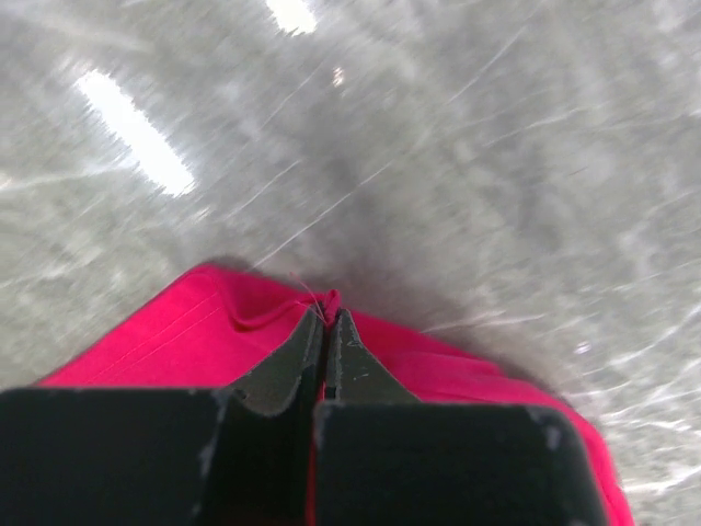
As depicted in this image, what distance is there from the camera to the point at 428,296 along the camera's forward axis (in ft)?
0.64

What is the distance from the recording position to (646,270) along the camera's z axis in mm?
204

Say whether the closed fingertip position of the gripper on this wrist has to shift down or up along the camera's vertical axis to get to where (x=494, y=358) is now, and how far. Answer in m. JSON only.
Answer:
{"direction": "down", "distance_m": 0.029}

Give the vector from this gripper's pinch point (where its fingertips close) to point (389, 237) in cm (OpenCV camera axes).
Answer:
(2.3, -3.0, 3.1)

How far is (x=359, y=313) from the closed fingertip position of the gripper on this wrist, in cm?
4.7

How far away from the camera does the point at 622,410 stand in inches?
9.56

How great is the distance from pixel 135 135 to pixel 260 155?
44mm

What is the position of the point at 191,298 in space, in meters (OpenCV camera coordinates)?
(-0.066, 0.014, 0.179)

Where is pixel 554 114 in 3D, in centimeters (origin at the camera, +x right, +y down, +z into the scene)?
(8.1, -6.0, 16.8)

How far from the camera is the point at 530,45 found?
156mm

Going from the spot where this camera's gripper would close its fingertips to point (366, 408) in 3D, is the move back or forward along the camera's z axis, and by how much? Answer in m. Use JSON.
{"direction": "back", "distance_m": 0.116}

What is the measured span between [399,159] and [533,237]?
0.236 ft

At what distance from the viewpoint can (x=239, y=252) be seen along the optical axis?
0.576 ft

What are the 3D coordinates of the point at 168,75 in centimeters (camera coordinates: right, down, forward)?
(-6.2, -6.6, 14.6)

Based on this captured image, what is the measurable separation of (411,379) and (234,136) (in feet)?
0.45

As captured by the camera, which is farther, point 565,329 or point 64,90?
point 565,329

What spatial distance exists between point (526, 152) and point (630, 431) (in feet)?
0.62

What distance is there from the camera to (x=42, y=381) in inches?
7.42

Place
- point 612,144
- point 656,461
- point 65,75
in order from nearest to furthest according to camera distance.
point 65,75 < point 612,144 < point 656,461

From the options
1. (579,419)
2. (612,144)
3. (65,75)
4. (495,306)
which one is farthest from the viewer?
(579,419)

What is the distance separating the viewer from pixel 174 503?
29mm

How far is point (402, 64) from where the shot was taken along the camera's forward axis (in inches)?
6.05

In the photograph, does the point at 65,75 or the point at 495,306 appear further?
the point at 495,306

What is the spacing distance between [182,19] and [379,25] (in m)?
0.07

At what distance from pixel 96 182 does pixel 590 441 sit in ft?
0.93

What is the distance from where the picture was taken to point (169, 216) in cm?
16.6

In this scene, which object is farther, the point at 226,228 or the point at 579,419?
the point at 579,419
